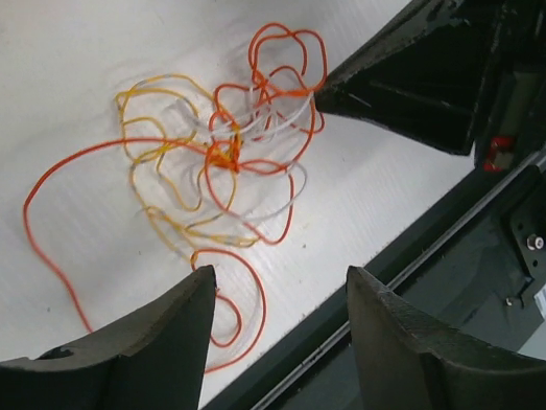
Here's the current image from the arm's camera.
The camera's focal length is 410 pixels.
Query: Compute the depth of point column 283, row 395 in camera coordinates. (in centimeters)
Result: 26.8 cm
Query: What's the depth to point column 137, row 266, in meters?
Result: 0.228 m
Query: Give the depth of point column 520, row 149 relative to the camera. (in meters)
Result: 0.157 m
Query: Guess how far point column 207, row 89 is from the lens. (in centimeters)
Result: 23.7 cm
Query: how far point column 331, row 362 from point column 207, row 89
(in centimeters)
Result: 19.9 cm
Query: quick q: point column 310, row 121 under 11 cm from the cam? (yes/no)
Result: No
